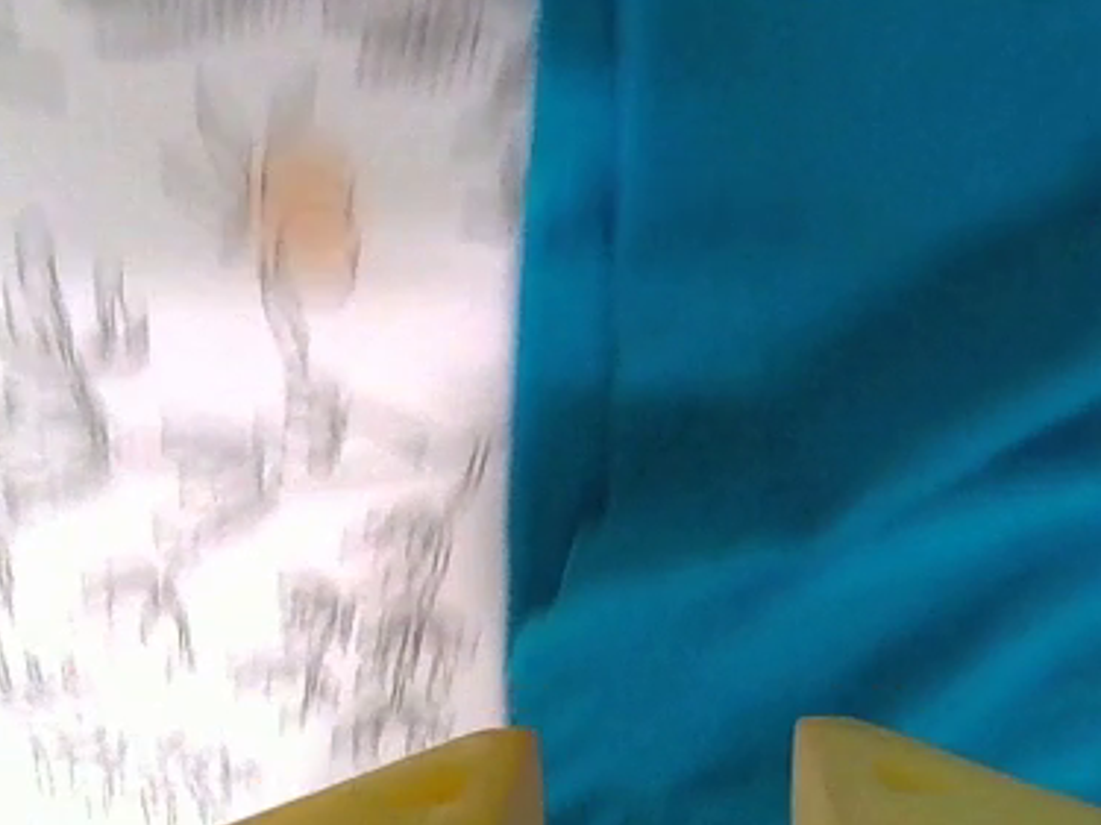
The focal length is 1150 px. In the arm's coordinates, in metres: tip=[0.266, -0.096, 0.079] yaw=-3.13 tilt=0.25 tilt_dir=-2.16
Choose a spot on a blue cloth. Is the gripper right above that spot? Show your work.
Blue cloth: pixel (1052, 303)
Where the gripper would land: (600, 520)
Offset right in the image ≈ 0.058 m
Offset up in the image ≈ 0.026 m
Image right, in the arm's axes = (cos(yaw), sin(yaw)) = (cos(-3.13), sin(-3.13)) = (-1.000, -0.012)
Image up, in the arm's axes = (-sin(yaw), cos(yaw)) = (0.012, -1.000)
Move = offset right * image right + offset up * image up = 0.058 * (-1.000, -0.012) + 0.026 * (0.012, -1.000) = (-0.058, -0.027) m
Goal = tip + move = (0.266, -0.096) + (-0.058, -0.027) = (0.208, -0.123) m
Length of the move = sqrt((-0.058)^2 + (-0.027)^2) = 0.064 m
Lined up (within 0.02 m)? 0.064 >= 0.02, so no
